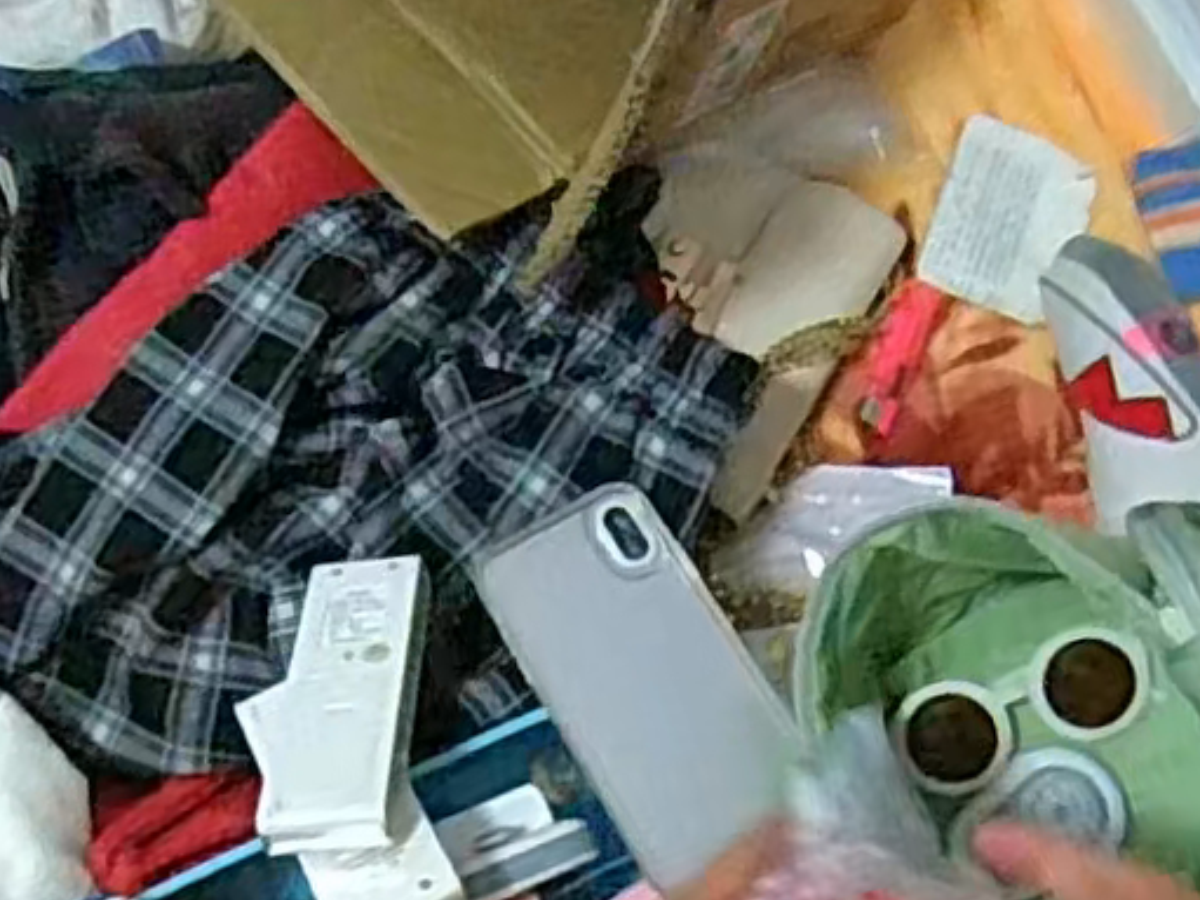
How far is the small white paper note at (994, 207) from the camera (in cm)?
75.1
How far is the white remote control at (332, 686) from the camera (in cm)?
52.9
